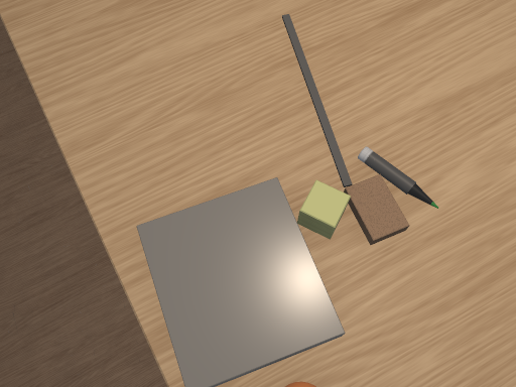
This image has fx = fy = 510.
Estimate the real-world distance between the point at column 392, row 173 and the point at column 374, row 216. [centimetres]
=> 6.0
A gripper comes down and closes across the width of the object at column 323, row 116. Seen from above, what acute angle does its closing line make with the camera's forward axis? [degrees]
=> 75
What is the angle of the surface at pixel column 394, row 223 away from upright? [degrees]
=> 90
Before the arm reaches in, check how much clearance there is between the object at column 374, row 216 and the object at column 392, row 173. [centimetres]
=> 0.5
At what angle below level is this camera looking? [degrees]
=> 66
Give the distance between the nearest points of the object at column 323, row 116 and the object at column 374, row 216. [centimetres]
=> 0.6
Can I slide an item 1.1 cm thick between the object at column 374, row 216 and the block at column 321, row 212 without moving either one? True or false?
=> False.
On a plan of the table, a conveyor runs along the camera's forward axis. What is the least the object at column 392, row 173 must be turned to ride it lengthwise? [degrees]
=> 49
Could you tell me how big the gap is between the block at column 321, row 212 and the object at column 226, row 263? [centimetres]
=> 0.4
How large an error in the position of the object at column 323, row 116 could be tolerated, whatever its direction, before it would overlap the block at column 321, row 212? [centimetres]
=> 2.5
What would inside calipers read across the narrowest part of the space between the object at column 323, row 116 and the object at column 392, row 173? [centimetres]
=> 1.7
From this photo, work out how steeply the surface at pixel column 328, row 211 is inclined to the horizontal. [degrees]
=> 0
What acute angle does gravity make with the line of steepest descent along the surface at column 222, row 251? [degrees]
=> 90
